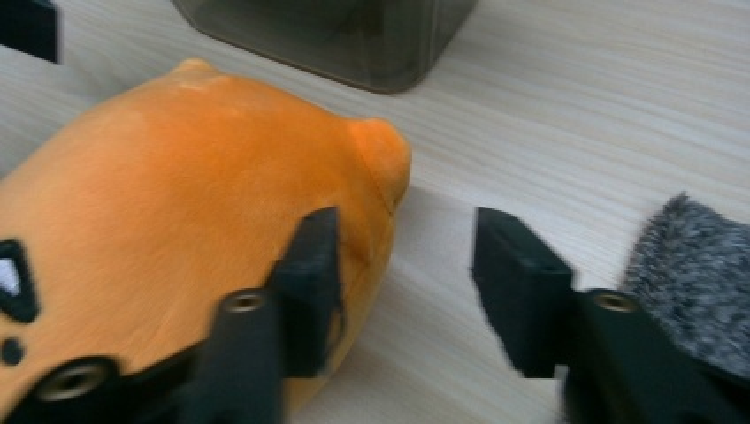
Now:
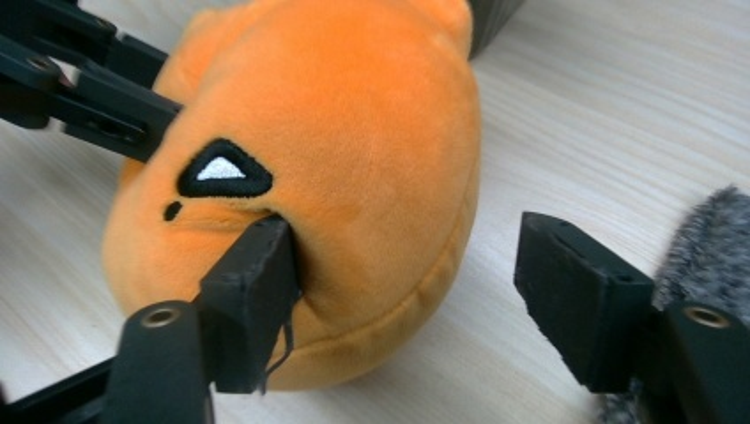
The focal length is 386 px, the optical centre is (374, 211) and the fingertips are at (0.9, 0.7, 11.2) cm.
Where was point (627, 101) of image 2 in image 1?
[574, 110]
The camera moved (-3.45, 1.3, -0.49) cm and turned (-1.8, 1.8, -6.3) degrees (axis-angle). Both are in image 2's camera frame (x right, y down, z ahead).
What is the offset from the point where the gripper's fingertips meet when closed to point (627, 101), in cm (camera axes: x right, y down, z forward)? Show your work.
Same point in image 1: (574, 110)
Lens distortion: small
Corrected for the turn = (574, 110) rotated by (1.8, -1.8, 6.3) degrees = (571, 120)
Parallax in x = 571 − 627 = -56 px
Pixels from centre = 571 − 374 = 197 px
Depth = (focal length × move right − pixels from centre × move ahead) / parallax = (386 × (-3.45) − 197 × (-0.49)) / (-56) = (-1331.7 − (-96.53)) / (-56) = -1235.17 / (-56) = 22.1 cm
Right of the camera ≈ 14.7 cm
Down from the camera ≈ -6.4 cm
From the fingertips = (right, down, depth) − fingertips = (14.7, -6.4, 22.1) − (0.9, 0.7, 11.2) = (13.8, -7.1, 10.9) cm
Between the fingers? no
